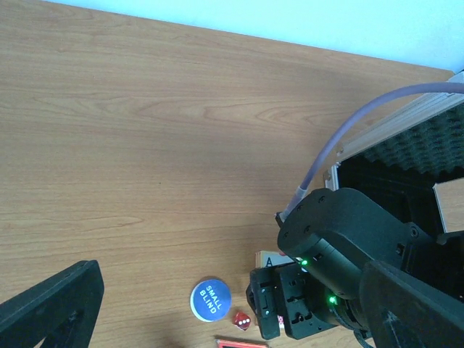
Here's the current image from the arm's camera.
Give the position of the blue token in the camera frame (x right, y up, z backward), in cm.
(-2.3, -14.9, -34.4)
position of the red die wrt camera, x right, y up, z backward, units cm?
(1.6, -17.3, -33.6)
